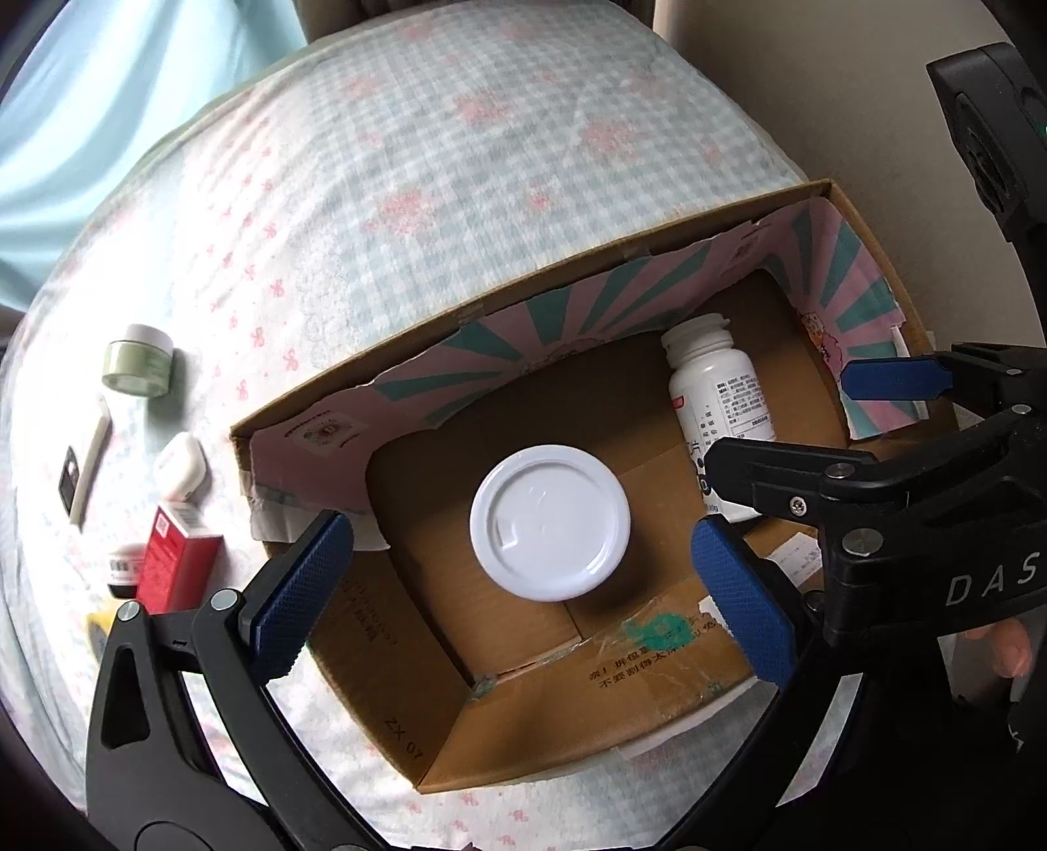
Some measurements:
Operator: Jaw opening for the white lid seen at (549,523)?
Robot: 6.9 centimetres
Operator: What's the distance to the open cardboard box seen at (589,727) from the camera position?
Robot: 11.7 centimetres
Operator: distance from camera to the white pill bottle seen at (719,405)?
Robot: 17.9 centimetres
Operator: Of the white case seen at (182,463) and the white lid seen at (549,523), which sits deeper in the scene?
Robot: the white case
